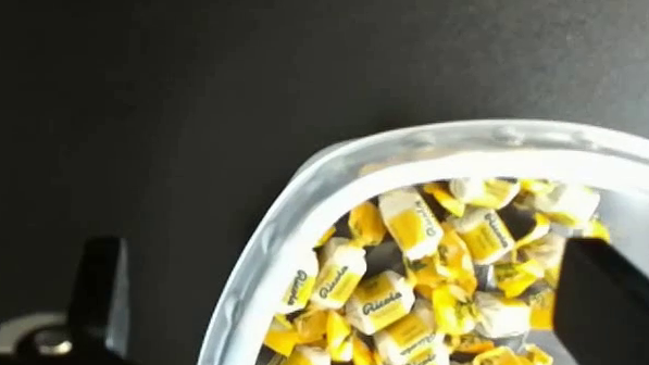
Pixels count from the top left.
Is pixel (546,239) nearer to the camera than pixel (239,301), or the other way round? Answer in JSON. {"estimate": "pixel (239,301)"}
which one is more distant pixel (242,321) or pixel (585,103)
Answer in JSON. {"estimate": "pixel (585,103)"}
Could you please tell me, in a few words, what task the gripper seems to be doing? Probably picking items from a container
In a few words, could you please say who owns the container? The photo can't tell that
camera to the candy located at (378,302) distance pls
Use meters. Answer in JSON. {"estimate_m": 0.272}
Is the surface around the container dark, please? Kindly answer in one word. Yes
